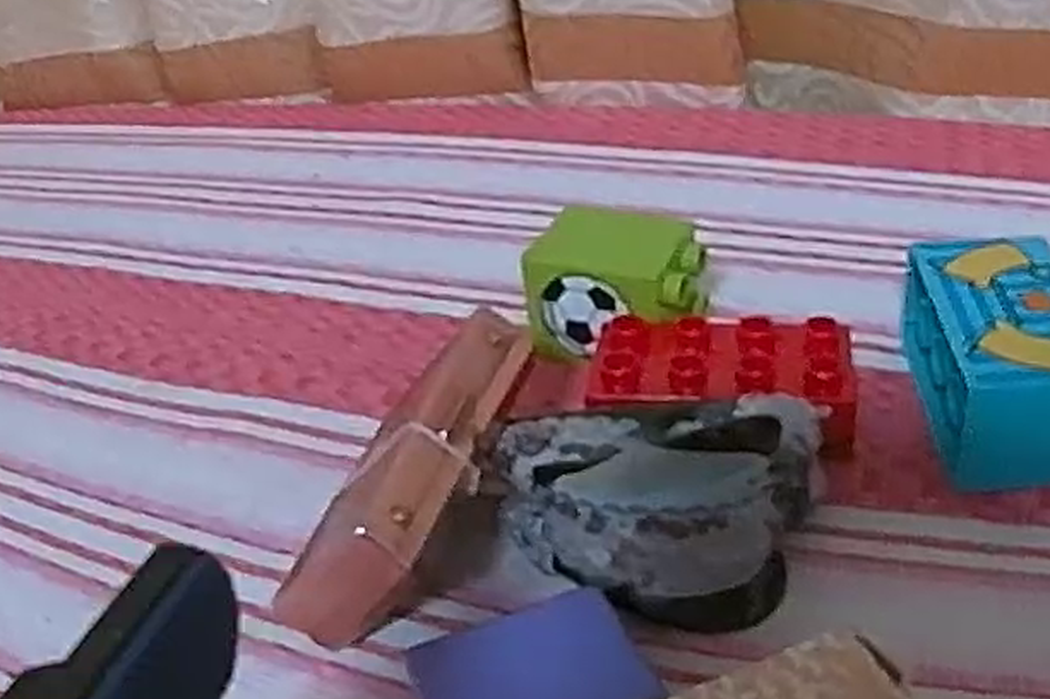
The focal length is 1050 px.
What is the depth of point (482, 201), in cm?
37.0
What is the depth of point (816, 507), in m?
0.231
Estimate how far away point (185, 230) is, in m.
0.364
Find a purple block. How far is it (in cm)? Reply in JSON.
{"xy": [502, 687], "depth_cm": 16.9}
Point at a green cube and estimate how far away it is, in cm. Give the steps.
Position in the image: (596, 269)
Opposite edges: (526, 302), (696, 236)
Size in pixels = √((696 − 526)² + (302 − 236)²) = 182 px
True size ≈ 4.8 cm
Distance = focal length × true size ÷ size in pixels = 1050 × 4.8 ÷ 182 = 27.7 cm
